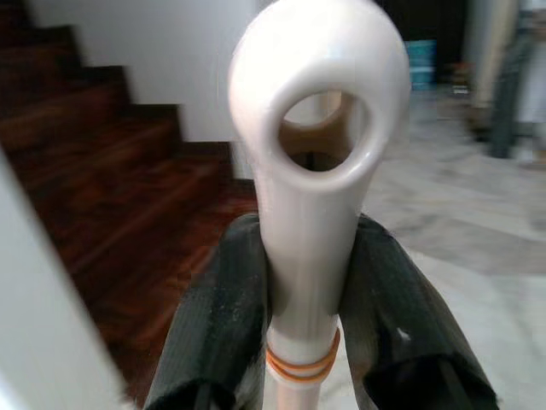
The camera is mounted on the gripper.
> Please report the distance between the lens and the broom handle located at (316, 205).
6.4 cm from the camera.
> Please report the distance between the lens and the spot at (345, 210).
6.6 cm from the camera.
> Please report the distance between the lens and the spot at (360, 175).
6.3 cm from the camera.
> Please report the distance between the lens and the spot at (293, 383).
10.7 cm from the camera.
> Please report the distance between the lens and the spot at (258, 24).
6.3 cm from the camera.
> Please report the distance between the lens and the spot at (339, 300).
8.8 cm from the camera.
